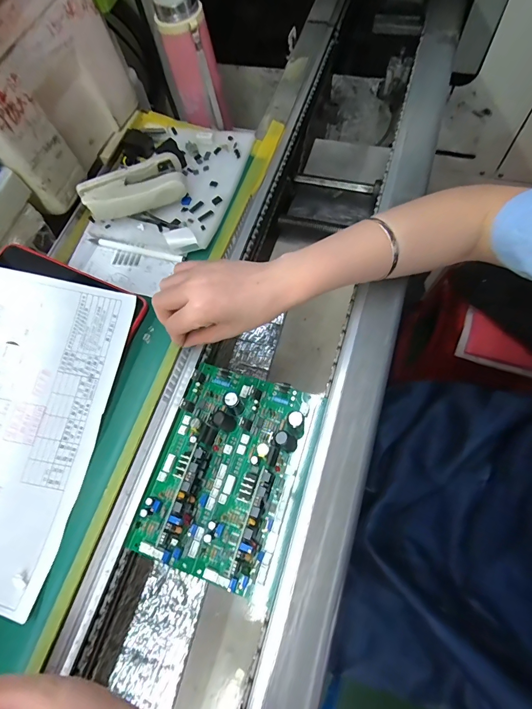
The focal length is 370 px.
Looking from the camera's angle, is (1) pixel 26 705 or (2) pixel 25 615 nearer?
(1) pixel 26 705

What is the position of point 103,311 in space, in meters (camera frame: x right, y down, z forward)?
(-0.168, -0.045, 0.377)

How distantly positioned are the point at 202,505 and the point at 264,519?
0.056 m

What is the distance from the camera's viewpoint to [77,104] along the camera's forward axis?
1.651 feet

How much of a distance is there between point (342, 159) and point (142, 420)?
521mm

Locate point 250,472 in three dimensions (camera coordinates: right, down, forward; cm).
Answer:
(-1.3, 10.5, 32.6)

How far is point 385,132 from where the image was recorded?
681 mm

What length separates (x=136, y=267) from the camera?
0.422 m

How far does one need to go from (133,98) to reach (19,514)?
0.613 meters

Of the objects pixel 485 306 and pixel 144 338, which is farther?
pixel 485 306

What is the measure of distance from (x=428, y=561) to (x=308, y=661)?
0.198 meters

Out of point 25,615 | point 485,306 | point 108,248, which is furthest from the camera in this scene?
point 485,306

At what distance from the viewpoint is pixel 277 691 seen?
26.3 cm

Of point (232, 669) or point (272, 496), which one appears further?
point (232, 669)

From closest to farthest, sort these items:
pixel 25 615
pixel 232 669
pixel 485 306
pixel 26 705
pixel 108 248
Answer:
pixel 26 705
pixel 25 615
pixel 232 669
pixel 108 248
pixel 485 306

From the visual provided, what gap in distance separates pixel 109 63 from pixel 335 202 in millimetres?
384

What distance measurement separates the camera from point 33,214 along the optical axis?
486mm

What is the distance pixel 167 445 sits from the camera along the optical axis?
1.142 feet

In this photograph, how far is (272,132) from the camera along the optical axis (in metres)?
0.478

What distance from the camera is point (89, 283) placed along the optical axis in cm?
37.9

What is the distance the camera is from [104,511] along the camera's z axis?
320mm

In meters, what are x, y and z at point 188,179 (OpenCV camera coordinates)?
(-0.096, -0.217, 0.452)

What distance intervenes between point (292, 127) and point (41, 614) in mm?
590
